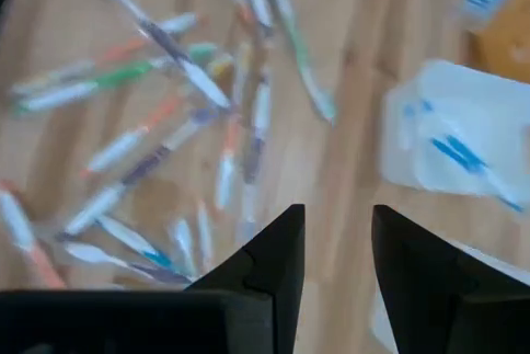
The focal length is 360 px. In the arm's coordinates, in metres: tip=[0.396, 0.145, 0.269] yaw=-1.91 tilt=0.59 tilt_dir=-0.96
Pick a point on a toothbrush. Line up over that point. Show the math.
Toothbrush: at (197, 76)
Going straight down, the gripper lands at: (219, 202)
Offset right in the picture ≈ -0.028 m
Offset up in the picture ≈ 0.124 m
Picture right, in the arm's axes = (cos(yaw), sin(yaw)) = (cos(-1.91), sin(-1.91)) = (-0.333, -0.943)
Picture up, in the arm's axes = (-sin(yaw), cos(yaw)) = (0.943, -0.333)
Move = offset right · picture right + offset up · picture up = -0.028 · (-0.333, -0.943) + 0.124 · (0.943, -0.333) = (0.126, -0.015) m
New position = tip + move = (0.396, 0.145) + (0.126, -0.015) = (0.522, 0.130) m
Length of the move = √(0.126² + (-0.015)²) = 0.127 m
Lined up before the move (within 0.02 m)? 0.127 ≥ 0.02, so no
